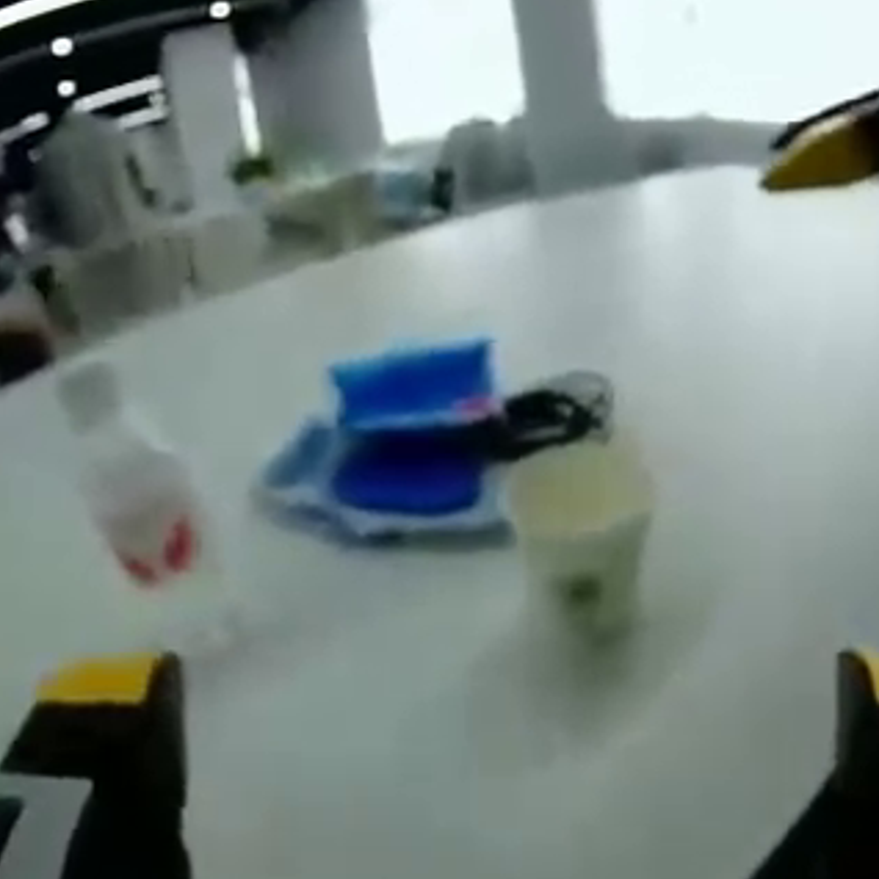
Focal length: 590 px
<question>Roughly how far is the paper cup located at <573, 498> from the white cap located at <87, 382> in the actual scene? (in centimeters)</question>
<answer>Somewhere around 24.2 cm.</answer>
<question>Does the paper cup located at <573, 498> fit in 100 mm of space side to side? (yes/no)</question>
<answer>Yes</answer>
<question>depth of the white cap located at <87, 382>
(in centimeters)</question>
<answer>It's roughly 22.0 cm from the lens.</answer>
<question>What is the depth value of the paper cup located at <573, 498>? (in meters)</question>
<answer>Maybe 0.286 m.</answer>
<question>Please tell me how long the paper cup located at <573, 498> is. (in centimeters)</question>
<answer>I make the paper cup located at <573, 498> about 9.7 cm.</answer>
